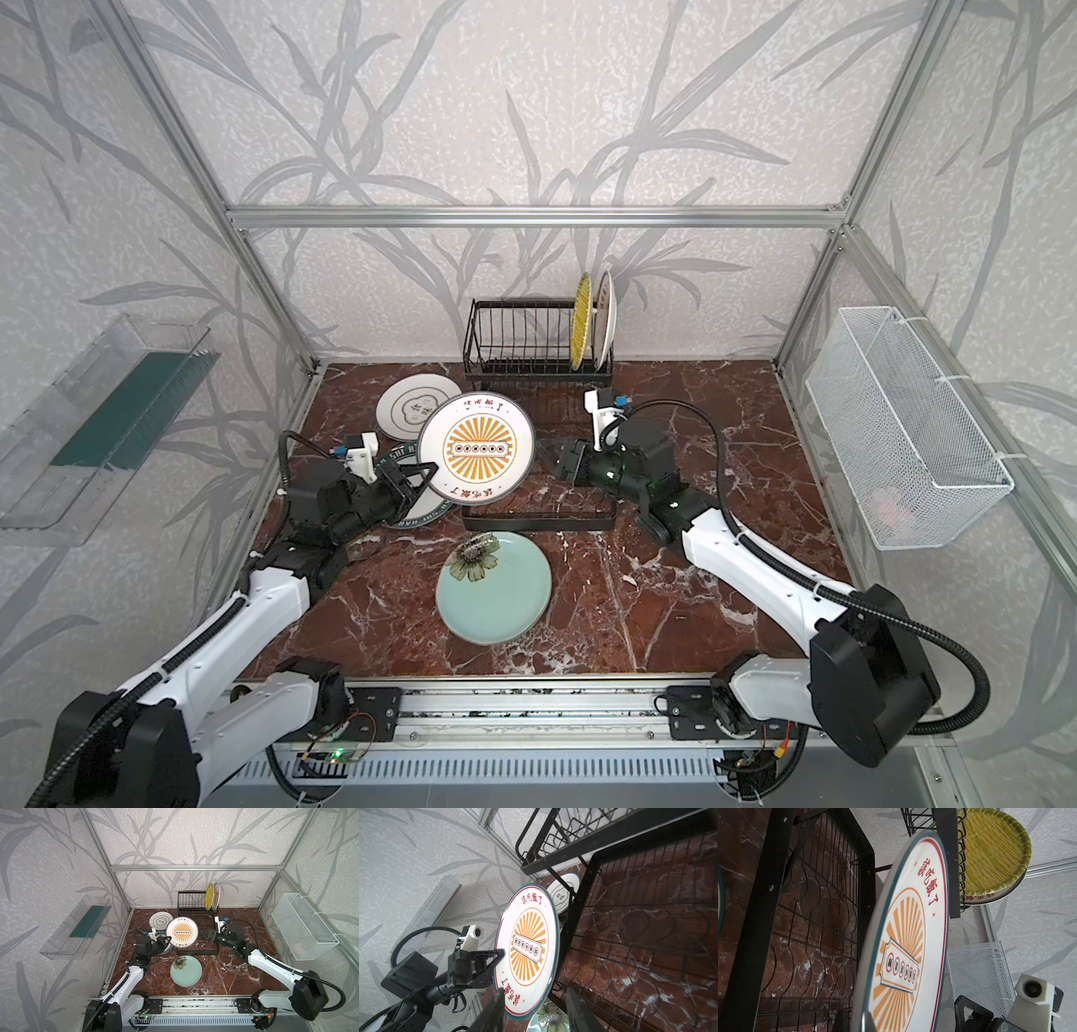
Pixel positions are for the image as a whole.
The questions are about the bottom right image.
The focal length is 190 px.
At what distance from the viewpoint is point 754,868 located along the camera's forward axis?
0.23 m

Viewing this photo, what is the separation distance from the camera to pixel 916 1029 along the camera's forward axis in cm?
19.8

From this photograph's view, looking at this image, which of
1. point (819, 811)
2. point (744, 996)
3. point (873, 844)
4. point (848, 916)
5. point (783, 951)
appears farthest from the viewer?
point (873, 844)

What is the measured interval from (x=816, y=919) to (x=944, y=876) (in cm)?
25.1

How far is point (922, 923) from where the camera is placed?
0.666 feet

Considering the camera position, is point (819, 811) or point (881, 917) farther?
point (819, 811)

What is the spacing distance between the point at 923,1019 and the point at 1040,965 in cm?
73.0

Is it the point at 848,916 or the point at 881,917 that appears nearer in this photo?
the point at 881,917

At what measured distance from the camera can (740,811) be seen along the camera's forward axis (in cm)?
21.8

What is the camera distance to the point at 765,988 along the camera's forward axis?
22.9cm

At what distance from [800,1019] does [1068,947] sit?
871mm

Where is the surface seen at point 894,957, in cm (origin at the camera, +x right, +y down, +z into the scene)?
(-0.4, 2.6, 14.8)

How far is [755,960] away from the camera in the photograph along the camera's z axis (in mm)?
161

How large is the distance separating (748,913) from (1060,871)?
1028mm

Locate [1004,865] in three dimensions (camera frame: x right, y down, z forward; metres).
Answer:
(0.176, -0.088, 0.370)

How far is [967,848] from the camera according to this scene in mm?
396

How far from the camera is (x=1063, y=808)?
623 mm

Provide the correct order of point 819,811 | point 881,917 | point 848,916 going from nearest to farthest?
point 881,917, point 819,811, point 848,916

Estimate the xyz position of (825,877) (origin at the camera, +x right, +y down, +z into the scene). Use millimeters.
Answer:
(-158, -86, 395)

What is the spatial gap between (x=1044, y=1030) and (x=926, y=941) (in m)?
0.19

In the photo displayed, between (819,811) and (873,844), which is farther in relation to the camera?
(873,844)

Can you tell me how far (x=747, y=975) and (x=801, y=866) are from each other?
221 millimetres

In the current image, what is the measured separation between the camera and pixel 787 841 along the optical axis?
0.21 m
